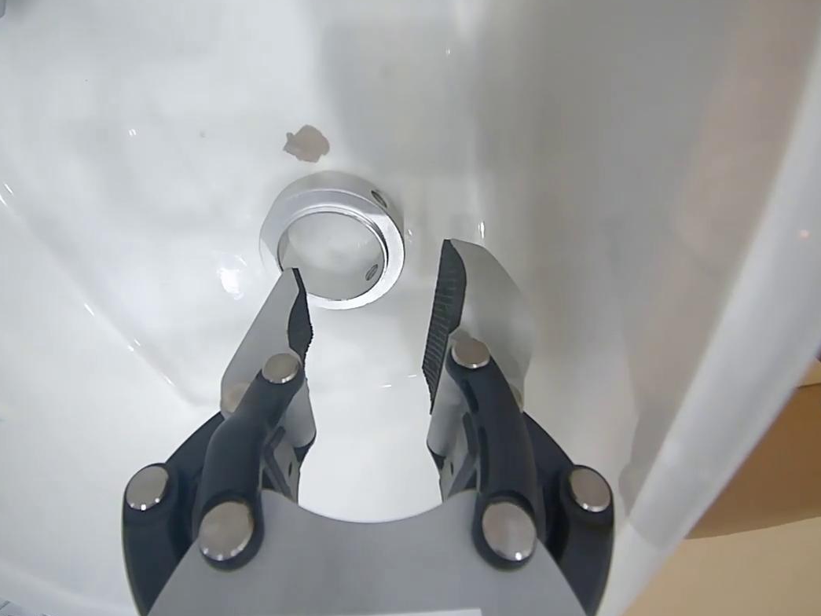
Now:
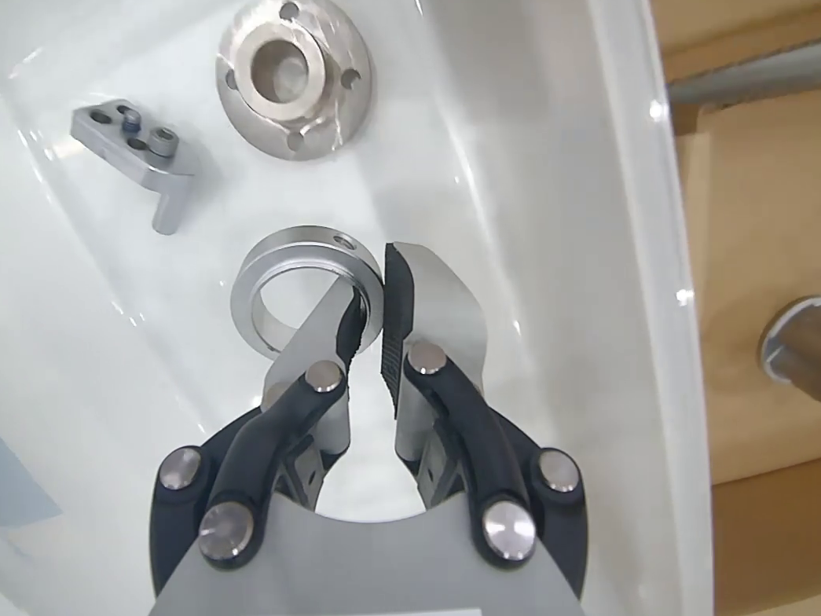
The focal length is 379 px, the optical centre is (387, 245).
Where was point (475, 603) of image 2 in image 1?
on the gripper
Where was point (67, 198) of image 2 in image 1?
out of view
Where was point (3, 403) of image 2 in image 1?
out of view
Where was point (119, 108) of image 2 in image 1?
out of view
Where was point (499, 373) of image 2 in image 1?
hidden
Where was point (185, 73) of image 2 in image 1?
out of view
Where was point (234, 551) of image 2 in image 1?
on the gripper
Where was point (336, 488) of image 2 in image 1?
hidden
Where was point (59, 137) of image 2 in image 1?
out of view
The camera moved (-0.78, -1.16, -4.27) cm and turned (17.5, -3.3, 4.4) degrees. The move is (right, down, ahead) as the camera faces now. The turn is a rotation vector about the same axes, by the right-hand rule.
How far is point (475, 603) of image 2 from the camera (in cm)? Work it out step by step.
In image 1: it moves with the camera, so can't triangulate
Estimated depth ≈ 5.1 cm
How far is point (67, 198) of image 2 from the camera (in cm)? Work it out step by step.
In image 1: out of view, so can't triangulate
Estimated depth ≈ 16.4 cm
